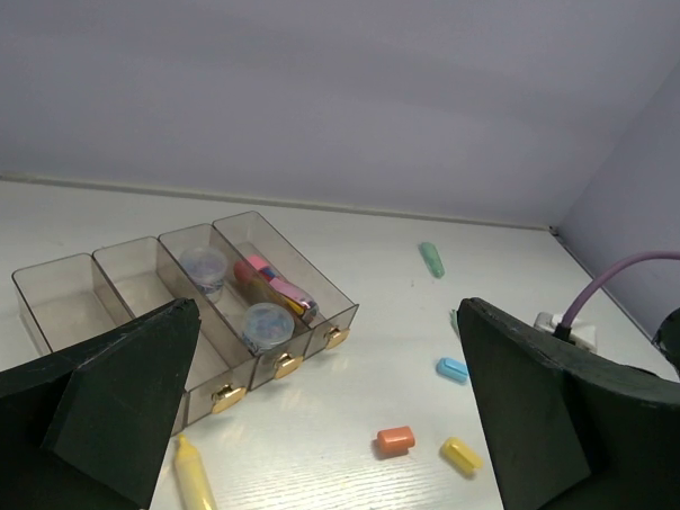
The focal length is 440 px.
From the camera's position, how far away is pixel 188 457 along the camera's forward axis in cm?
41.4

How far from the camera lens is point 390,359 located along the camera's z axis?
1.939ft

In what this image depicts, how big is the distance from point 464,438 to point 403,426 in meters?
0.09

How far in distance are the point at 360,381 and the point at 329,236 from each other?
28.7cm

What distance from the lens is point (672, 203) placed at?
32.95 inches

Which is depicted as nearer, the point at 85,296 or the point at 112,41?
the point at 85,296

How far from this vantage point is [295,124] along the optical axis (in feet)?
2.45

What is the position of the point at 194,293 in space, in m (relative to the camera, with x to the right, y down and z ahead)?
(-0.172, 0.045, 0.521)

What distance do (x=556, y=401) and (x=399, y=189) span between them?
0.83 metres

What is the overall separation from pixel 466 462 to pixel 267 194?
21.96 inches

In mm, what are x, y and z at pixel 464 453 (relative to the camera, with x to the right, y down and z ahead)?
(141, 225, 494)

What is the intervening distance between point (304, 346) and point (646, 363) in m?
0.62

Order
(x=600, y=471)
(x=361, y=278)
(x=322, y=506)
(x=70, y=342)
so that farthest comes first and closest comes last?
(x=361, y=278) > (x=70, y=342) > (x=322, y=506) > (x=600, y=471)

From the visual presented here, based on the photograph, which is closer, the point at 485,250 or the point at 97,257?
the point at 97,257

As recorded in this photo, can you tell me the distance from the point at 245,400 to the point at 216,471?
8.2 centimetres

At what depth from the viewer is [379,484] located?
456mm

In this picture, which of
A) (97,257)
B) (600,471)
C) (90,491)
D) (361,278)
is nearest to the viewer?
(600,471)

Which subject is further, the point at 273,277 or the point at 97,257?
the point at 273,277

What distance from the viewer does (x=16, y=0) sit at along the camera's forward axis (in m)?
0.55

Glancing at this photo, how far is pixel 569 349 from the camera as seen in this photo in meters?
0.10

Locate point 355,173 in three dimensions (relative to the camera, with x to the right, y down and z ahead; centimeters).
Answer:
(2.9, -15.5, 84.4)

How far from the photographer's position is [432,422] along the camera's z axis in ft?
1.75

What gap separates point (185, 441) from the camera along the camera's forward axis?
1.401 ft
